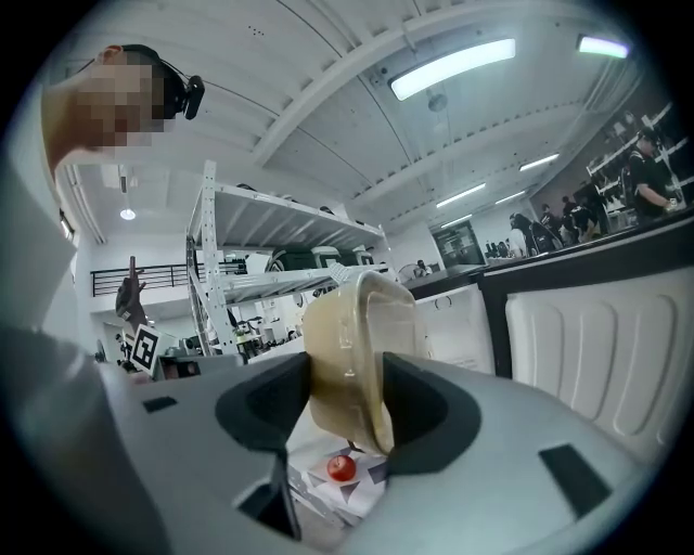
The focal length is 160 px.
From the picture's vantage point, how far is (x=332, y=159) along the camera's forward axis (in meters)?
1.822

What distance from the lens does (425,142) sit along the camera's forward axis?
70.77 inches

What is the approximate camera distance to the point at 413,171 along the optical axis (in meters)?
2.285

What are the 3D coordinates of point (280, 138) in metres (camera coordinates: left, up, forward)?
(0.584, 1.197, 1.126)

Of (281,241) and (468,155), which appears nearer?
(281,241)

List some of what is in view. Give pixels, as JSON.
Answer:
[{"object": "container", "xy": [352, 357]}]

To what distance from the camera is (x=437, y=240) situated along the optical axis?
15.383 ft

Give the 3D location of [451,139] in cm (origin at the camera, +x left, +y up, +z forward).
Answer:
(-154.0, 200.2, 175.1)

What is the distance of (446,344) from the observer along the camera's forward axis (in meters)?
0.413

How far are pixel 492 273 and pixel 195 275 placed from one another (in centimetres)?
116.0

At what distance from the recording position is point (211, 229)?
0.492m

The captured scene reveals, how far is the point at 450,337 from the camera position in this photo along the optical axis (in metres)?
0.407

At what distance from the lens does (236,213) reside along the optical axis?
0.745 metres

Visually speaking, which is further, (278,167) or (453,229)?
(453,229)

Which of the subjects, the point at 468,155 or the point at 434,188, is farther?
the point at 434,188

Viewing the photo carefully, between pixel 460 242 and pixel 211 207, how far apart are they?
557.7 cm

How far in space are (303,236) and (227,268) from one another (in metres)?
6.021

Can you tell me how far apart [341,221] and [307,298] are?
3.535 metres
